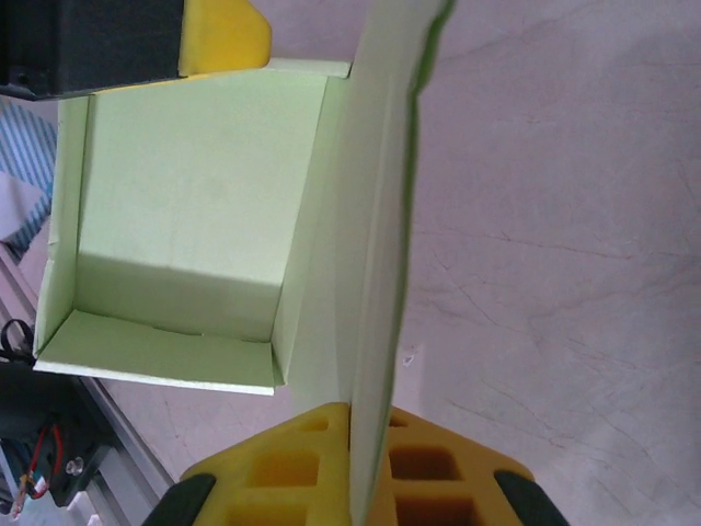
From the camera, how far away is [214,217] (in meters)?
0.203

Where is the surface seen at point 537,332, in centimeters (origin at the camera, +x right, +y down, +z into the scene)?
(10.2, 3.6, 22.7)

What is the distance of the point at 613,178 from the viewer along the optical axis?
0.235 m

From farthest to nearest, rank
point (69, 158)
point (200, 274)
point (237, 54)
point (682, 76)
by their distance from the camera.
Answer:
point (682, 76), point (200, 274), point (69, 158), point (237, 54)

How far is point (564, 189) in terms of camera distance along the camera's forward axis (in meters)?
0.246

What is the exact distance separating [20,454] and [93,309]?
0.279 meters

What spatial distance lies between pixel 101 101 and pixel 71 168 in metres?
0.031

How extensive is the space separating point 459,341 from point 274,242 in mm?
119

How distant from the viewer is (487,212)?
26.4 cm

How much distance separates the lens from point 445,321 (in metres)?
0.253

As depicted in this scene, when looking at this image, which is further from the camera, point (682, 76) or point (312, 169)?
point (682, 76)

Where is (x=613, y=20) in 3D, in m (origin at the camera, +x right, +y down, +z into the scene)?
(0.169, -0.153, 0.268)

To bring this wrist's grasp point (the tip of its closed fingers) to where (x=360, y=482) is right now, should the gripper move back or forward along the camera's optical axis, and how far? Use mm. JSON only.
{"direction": "back", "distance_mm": 33}

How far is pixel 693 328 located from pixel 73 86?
0.862 feet

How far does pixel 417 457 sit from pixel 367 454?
0.011 metres

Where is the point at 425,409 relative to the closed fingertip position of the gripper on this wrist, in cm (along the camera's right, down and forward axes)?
(4.3, 4.6, 14.8)

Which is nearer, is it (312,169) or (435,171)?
(312,169)

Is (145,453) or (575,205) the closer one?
(575,205)

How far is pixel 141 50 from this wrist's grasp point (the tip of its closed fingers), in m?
0.121

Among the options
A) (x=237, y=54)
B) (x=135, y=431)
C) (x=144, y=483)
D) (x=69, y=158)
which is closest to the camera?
(x=237, y=54)

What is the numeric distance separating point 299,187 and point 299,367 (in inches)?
3.29

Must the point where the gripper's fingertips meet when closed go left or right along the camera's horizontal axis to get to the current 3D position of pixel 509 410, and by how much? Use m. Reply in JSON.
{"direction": "right", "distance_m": 0.083}

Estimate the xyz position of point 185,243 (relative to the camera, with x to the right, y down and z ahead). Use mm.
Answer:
(-76, -10, 203)

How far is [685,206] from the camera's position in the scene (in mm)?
214

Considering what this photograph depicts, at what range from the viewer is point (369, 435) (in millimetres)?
66

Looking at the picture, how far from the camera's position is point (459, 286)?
10.10 inches

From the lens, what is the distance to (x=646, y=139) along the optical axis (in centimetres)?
23.4
